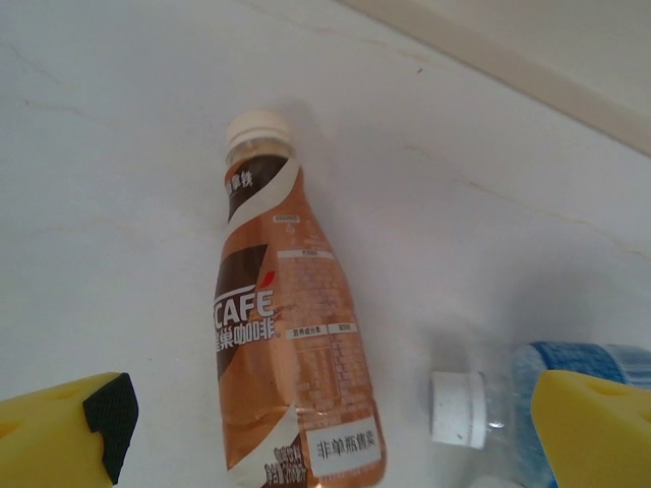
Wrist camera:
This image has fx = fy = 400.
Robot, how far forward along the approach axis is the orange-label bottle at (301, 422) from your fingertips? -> Approx. 2 centimetres.
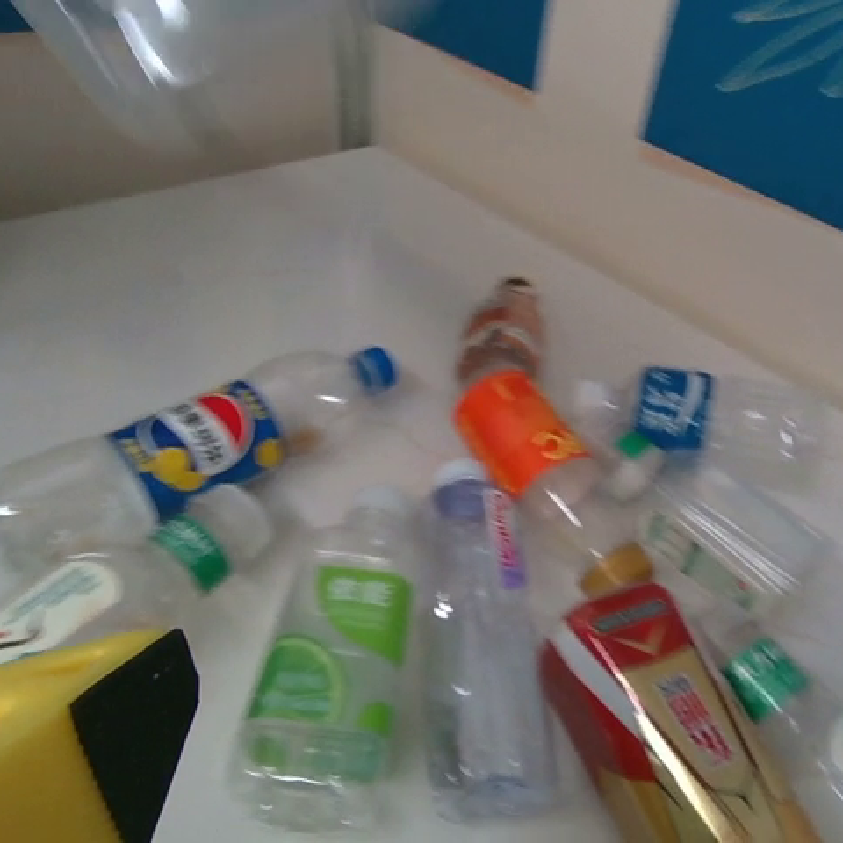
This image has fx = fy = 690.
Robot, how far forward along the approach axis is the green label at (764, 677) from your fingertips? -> Approx. 16 centimetres.
